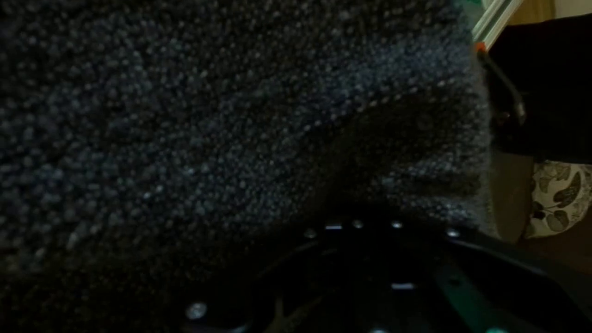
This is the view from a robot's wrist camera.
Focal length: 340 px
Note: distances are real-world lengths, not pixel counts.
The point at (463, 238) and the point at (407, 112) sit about 0.048 metres from each other.
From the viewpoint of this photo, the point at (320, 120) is 0.108 metres away.
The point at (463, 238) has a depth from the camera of 0.116 metres.
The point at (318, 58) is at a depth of 0.102 metres.
